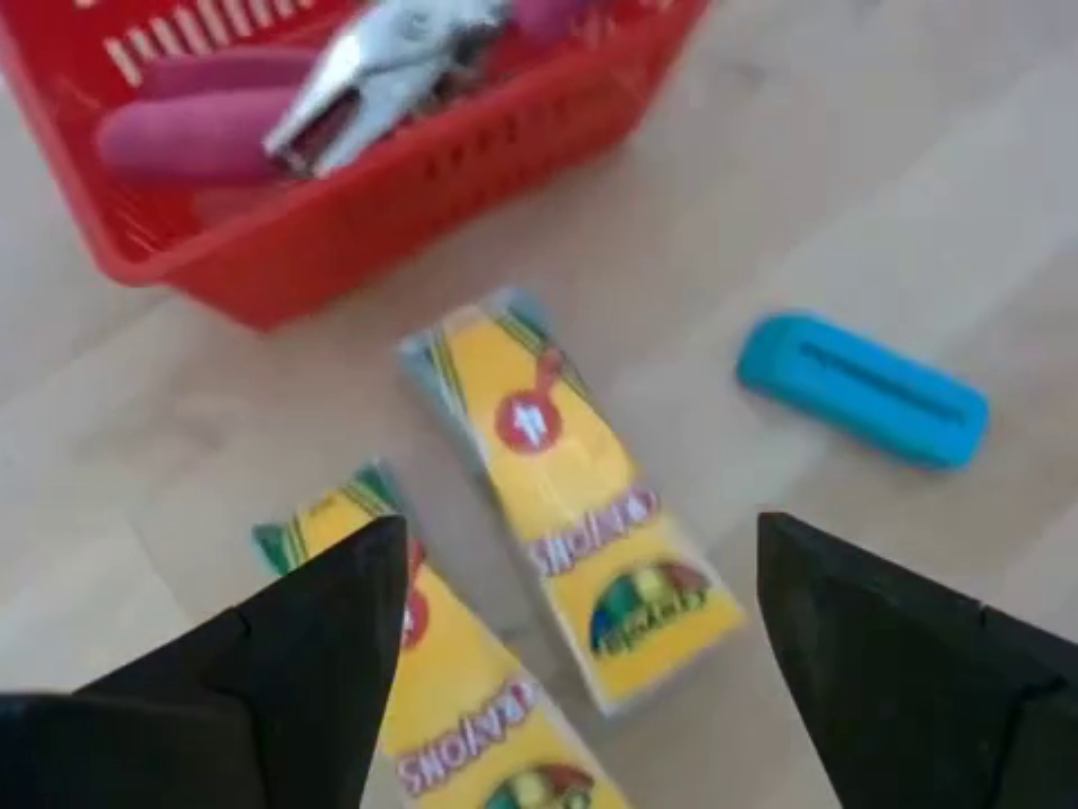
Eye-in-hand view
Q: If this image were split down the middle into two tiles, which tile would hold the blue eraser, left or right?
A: Right.
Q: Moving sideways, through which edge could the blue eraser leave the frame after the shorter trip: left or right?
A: Right.
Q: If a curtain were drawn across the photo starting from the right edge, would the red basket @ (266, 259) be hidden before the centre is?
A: No.
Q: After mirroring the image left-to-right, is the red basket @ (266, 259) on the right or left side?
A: Right.
